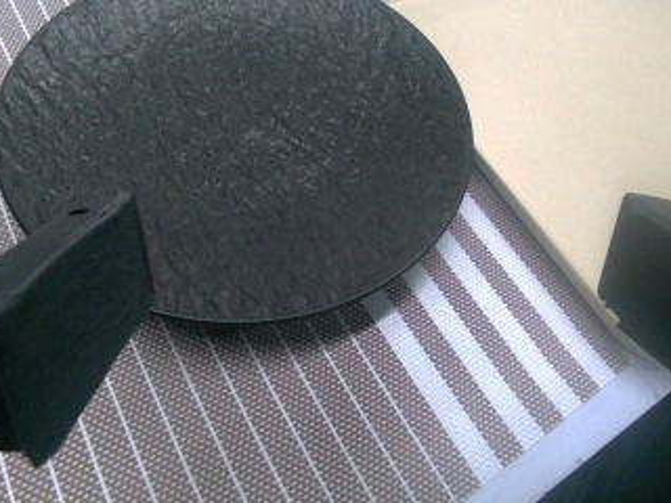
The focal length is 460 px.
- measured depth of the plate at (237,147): 21 cm
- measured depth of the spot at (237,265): 18 cm
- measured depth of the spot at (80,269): 7 cm
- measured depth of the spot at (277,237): 19 cm
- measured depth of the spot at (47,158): 19 cm
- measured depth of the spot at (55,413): 6 cm
